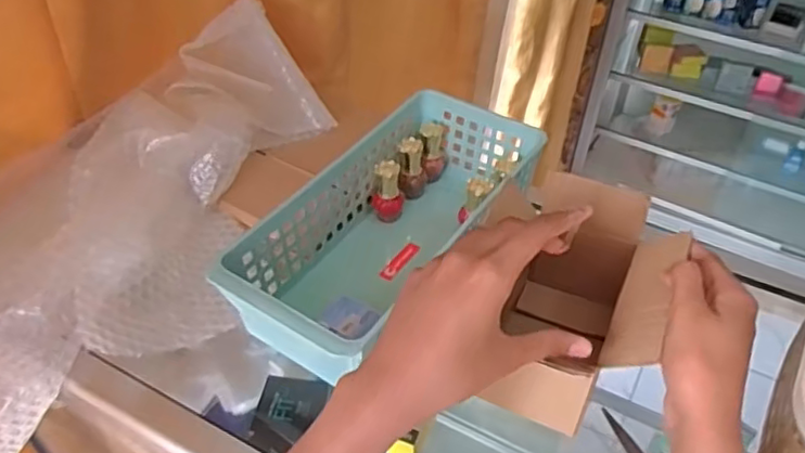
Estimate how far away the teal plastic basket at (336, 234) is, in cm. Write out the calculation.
Edges: (485, 109), (265, 344)
Real size ~ 28.0 cm
Size in the image = sqrt((485 - 265)**2 + (344 - 109)**2) = 322 px
Focal length ~ 660 px
Depth = focal length * real size / size in the image = 660 * 28.0 / 322 = 57.4 cm
